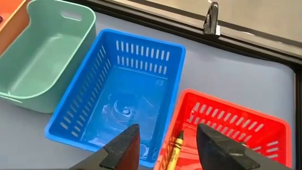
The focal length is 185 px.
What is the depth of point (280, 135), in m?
0.186
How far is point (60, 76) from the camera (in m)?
0.197
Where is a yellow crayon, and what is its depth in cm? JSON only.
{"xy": [169, 167], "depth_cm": 20.5}
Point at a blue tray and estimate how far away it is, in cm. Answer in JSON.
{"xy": [122, 97], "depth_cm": 25.5}
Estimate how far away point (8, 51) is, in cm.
23.1
